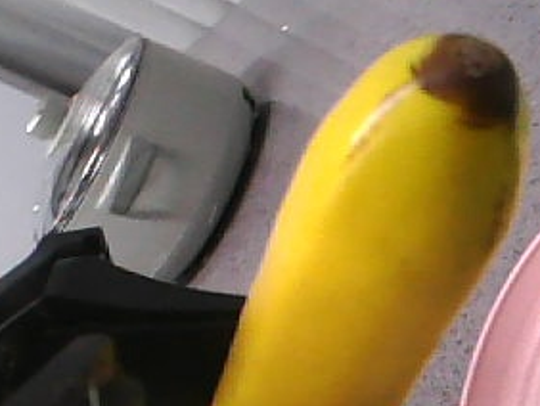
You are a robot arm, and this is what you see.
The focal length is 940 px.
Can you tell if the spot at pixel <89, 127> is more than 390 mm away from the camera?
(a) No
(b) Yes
b
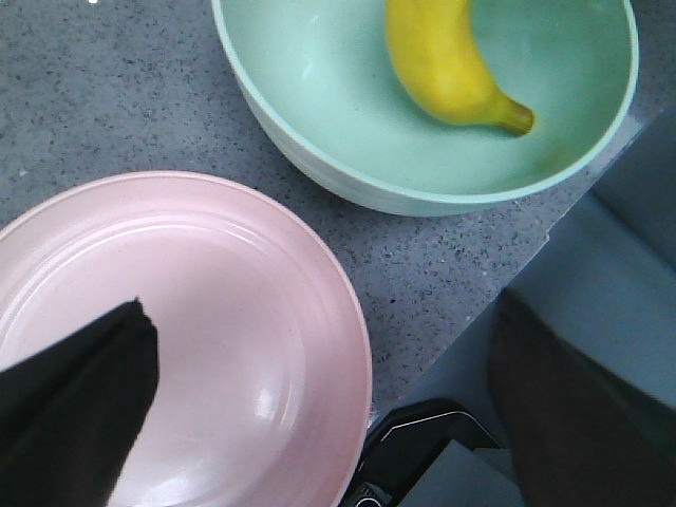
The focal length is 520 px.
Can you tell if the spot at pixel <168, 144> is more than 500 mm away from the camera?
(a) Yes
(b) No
b
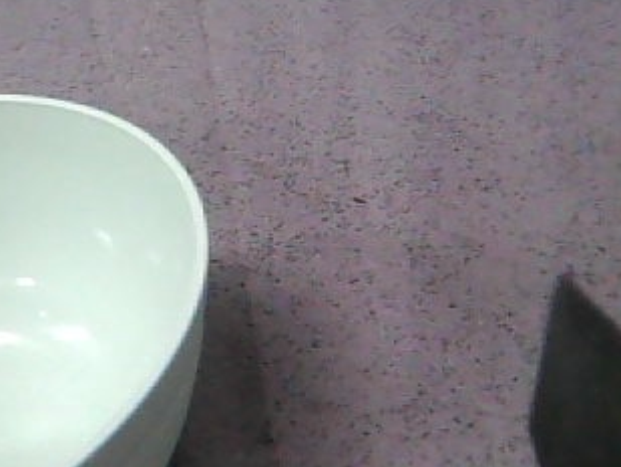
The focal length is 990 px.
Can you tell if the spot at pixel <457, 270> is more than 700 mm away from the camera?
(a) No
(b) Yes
a
